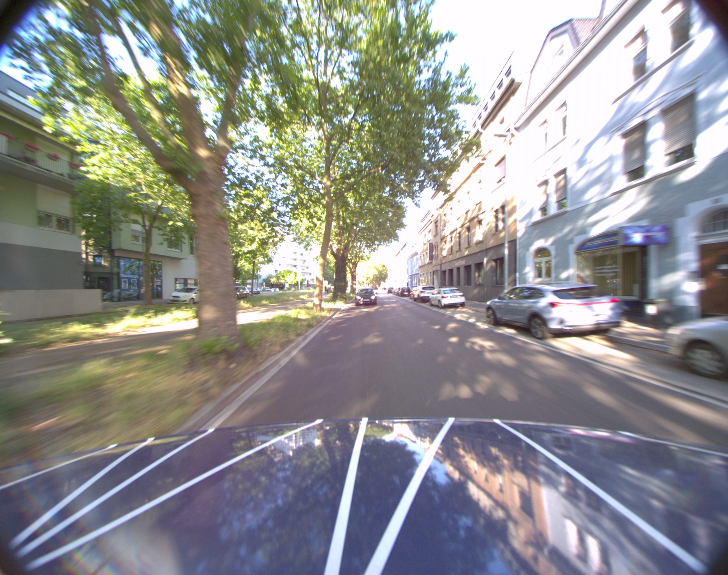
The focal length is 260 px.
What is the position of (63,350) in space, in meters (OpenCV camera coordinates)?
(-6.80, 1.36, 5.76)

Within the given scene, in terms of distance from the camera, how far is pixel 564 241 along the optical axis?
12.3 m

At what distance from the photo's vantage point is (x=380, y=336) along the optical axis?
8599 millimetres

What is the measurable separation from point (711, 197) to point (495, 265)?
40.0ft

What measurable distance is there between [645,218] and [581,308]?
5.41 metres

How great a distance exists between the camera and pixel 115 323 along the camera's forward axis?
8155 millimetres

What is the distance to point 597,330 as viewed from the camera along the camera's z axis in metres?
6.44

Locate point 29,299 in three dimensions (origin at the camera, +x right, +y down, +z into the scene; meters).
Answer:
(-14.45, 0.41, 10.99)

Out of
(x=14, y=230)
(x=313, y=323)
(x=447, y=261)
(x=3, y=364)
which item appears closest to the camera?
(x=3, y=364)

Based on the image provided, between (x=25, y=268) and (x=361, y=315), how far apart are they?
66.6 ft

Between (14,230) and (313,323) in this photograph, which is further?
(14,230)

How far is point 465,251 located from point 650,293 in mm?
16786

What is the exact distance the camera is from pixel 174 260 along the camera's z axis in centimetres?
2724

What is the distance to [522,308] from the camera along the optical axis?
26.7 feet

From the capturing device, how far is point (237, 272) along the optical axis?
123ft

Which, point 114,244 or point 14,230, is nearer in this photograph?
point 14,230

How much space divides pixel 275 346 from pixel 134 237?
943 inches

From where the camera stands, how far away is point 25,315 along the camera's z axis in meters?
10.9

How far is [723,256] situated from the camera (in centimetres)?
696

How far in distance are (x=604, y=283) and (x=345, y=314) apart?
13.1 metres

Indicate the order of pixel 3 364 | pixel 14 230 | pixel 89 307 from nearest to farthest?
1. pixel 3 364
2. pixel 89 307
3. pixel 14 230

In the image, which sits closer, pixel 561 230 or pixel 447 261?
pixel 561 230

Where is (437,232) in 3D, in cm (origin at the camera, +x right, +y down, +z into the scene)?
(1008, -806, 3584)
